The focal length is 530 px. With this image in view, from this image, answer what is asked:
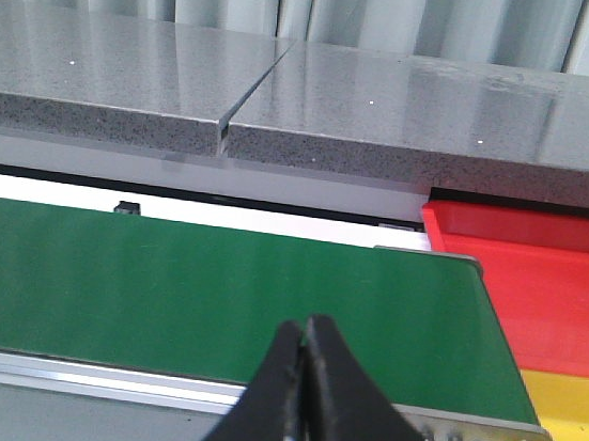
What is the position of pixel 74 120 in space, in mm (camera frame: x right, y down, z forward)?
(-225, -103, 544)

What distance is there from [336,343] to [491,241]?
1.622 feet

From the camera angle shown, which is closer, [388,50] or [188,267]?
[188,267]

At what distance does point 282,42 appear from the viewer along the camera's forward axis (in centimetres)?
103.9

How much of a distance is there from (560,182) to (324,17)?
30.13 inches

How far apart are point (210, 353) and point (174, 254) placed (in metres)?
0.098

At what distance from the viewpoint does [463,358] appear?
287 mm

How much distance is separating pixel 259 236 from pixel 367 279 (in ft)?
0.281

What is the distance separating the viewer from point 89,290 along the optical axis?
306mm

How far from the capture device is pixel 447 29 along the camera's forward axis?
1150 millimetres

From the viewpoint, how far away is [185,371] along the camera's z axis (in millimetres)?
259

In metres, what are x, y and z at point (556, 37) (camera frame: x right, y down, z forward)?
(0.527, -0.368, 1.061)

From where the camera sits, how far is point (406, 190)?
54.8cm

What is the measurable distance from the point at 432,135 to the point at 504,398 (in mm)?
351

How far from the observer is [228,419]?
0.076m

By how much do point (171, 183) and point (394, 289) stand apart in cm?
32.6

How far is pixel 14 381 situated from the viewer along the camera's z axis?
10.39 inches

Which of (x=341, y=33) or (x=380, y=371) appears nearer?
(x=380, y=371)

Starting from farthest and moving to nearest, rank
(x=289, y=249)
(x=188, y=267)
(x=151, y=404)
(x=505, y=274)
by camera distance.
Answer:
(x=505, y=274) > (x=289, y=249) > (x=188, y=267) > (x=151, y=404)

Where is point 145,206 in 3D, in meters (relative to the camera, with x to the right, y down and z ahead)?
(-0.155, -0.015, 0.553)

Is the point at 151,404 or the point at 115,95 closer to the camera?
the point at 151,404

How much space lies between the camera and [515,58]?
3.717ft

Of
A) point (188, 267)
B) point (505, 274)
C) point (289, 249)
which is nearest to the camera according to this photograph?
point (188, 267)
